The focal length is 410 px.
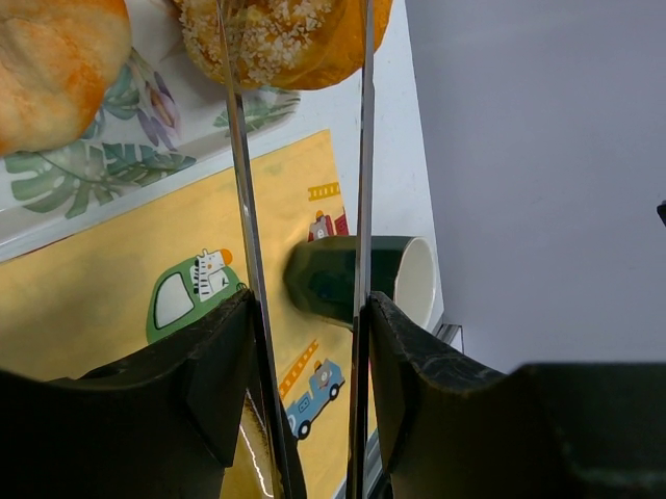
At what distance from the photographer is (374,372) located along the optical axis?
0.425ft

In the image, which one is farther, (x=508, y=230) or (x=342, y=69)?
(x=508, y=230)

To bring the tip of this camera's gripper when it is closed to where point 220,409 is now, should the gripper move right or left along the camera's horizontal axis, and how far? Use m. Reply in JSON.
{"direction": "left", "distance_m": 0.021}

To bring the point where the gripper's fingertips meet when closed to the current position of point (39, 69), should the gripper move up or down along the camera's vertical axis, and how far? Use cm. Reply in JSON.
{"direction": "up", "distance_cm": 8.8}

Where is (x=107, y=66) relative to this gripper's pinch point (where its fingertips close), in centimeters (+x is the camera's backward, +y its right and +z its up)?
(-3.0, -9.1, 10.0)

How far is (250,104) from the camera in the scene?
1.010 ft

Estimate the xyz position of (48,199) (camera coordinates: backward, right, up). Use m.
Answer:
(-0.198, -0.136, 0.027)

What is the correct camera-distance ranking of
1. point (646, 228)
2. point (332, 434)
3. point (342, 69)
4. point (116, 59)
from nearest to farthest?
point (116, 59) < point (342, 69) < point (332, 434) < point (646, 228)

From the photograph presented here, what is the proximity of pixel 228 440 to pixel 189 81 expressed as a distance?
0.229 metres

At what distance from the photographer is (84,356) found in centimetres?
22.0

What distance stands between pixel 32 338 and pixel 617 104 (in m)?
0.653

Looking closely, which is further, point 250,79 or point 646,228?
point 646,228

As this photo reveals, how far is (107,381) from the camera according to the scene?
68 mm

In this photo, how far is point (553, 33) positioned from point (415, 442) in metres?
0.608

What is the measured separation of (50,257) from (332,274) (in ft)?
0.615

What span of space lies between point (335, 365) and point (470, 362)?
0.366 m

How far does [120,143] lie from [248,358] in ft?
0.518

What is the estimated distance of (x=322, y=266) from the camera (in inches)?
13.03

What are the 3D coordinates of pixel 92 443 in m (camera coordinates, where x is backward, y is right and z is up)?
(-0.053, -0.031, -0.025)

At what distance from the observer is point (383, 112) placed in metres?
0.496

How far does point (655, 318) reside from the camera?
2.022 ft

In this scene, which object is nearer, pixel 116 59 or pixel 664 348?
pixel 116 59

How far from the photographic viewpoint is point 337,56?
0.232m

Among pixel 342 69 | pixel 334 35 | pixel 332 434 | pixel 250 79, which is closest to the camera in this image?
pixel 334 35

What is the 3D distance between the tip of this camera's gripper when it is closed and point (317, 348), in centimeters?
26.8

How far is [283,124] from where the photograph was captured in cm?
34.6

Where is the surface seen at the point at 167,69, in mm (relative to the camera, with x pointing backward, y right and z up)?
(-247, -96, 112)
